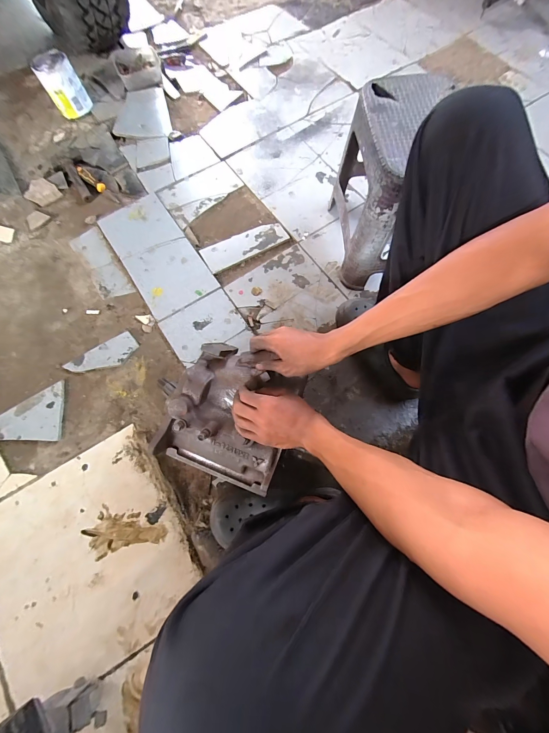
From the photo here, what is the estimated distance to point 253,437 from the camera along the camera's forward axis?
0.459 metres

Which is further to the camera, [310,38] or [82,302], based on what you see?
[310,38]

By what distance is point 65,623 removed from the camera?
578mm

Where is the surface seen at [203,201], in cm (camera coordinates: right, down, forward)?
(-21.2, -49.1, 89.5)

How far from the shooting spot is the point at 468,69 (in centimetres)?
102.0

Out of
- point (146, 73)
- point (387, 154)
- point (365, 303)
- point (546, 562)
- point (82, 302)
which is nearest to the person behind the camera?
point (546, 562)

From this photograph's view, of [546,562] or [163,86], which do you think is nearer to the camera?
[546,562]

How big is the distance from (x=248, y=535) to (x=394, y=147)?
68.3 centimetres

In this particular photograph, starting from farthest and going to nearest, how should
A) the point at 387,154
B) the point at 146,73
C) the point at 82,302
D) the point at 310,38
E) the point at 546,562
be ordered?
the point at 310,38, the point at 146,73, the point at 82,302, the point at 387,154, the point at 546,562

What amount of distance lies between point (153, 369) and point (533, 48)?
173.0cm

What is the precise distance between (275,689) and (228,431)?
0.361 m

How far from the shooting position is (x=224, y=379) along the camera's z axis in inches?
20.30

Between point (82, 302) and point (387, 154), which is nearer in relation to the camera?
point (387, 154)

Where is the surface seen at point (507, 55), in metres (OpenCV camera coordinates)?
(0.833, -1.110, 1.070)

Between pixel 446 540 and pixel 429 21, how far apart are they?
1754 millimetres

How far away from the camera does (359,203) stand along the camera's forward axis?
888 mm

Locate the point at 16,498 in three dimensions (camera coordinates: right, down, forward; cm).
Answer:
(-55.9, 28.6, 64.9)

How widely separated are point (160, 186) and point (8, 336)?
23.26 inches

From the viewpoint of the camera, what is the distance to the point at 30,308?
79.1cm

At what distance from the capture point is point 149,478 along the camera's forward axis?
0.655 metres

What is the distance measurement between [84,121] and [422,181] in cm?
121.0

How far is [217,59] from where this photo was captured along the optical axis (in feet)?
3.629

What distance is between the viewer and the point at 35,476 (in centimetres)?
66.3
